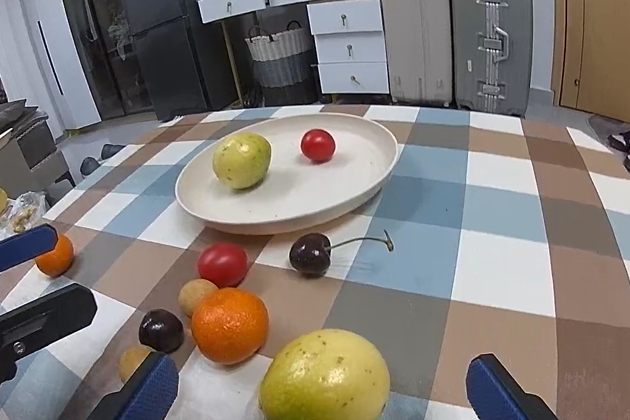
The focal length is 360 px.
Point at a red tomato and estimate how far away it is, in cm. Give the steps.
Pixel: (222, 262)
Endpoints: (202, 252), (245, 275)
Apparent size = √((245 - 202)² + (275 - 252)²) = 49 px
Actual size ≈ 3.5 cm
Depth = focal length · actual size / apparent size = 360 · 3.5 / 49 = 25.7 cm
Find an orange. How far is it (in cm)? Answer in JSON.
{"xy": [229, 319], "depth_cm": 18.8}
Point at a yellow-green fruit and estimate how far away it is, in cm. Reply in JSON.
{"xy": [325, 387], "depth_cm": 13.5}
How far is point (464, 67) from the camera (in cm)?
154.2
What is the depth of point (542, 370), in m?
0.167
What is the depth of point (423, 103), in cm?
176.5
